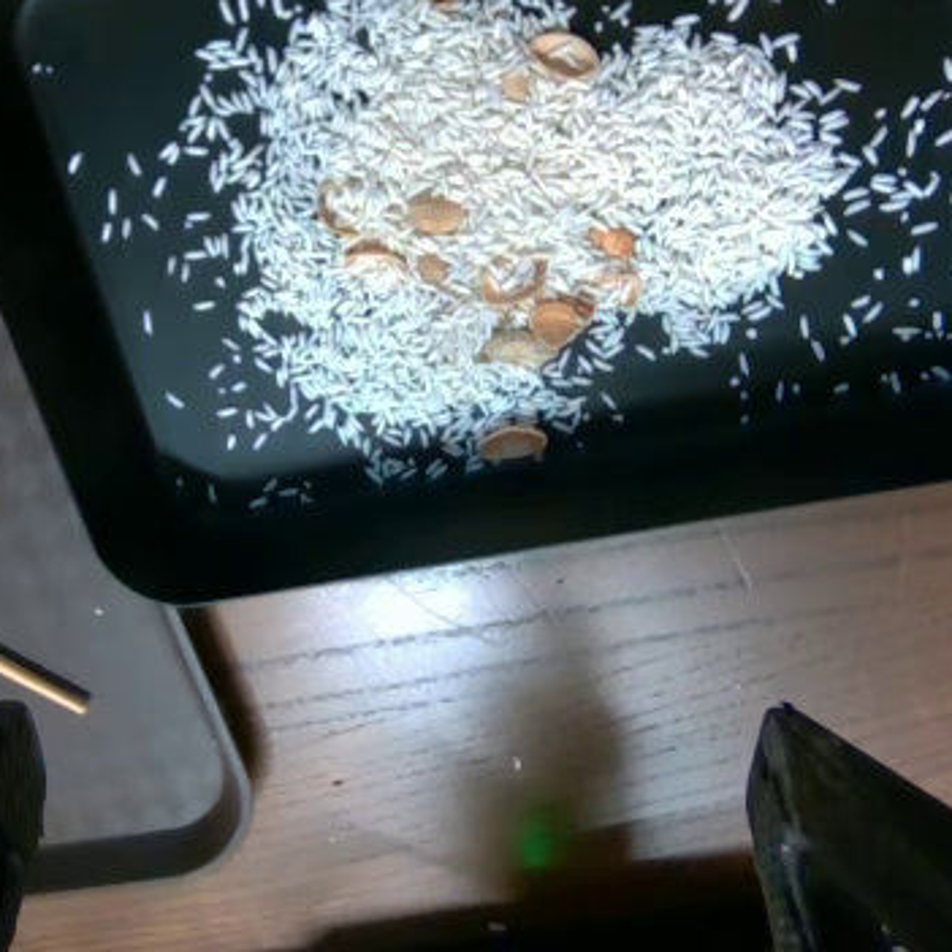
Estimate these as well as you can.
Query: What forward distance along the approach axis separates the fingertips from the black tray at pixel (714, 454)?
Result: about 0.166 m
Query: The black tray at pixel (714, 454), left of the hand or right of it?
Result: right
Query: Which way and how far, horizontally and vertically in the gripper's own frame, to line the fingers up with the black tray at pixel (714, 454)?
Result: 0.096 m right, 0.035 m down
